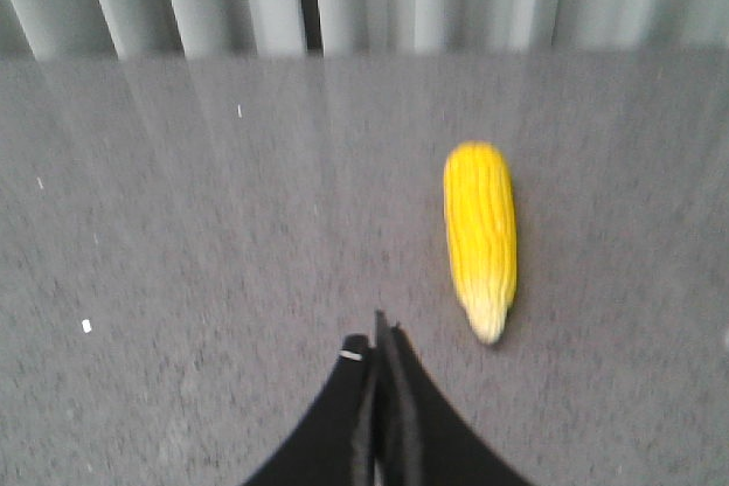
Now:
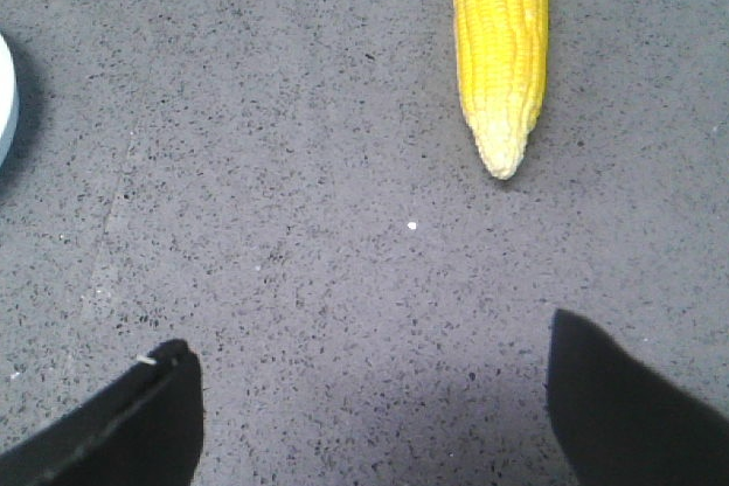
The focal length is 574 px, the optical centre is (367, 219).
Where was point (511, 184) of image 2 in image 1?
[499, 349]
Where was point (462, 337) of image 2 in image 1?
hidden
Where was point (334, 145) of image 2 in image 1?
[358, 321]
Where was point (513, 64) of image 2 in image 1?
[489, 256]
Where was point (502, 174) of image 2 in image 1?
[489, 339]
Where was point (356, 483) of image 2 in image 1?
out of view
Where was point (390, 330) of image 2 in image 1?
hidden
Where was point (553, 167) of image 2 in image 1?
[531, 334]
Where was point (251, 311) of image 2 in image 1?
hidden
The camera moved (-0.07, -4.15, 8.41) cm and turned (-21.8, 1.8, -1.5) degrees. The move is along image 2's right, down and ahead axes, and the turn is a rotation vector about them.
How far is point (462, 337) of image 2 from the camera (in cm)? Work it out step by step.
Match in image 1: hidden, so can't triangulate
Estimated depth ≈ 25.7 cm
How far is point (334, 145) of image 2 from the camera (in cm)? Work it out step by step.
Match in image 1: (358, 321)
Lens distortion: small
With the camera's turn undone = (358, 321) rotated by (21.8, -1.8, 1.5) degrees = (340, 99)
Shift in y = 99 − 145 = -46 px
Pixels from centre = 99 − 219 = -120 px
Depth = (focal length × move down − pixels from centre × move ahead) ÷ shift = (574 × (-4.15) − (-120) × 8.41) ÷ (-46) = (-2382.1 − (-1009.2)) ÷ (-46) = -1372.9 ÷ (-46) = 29.8 cm
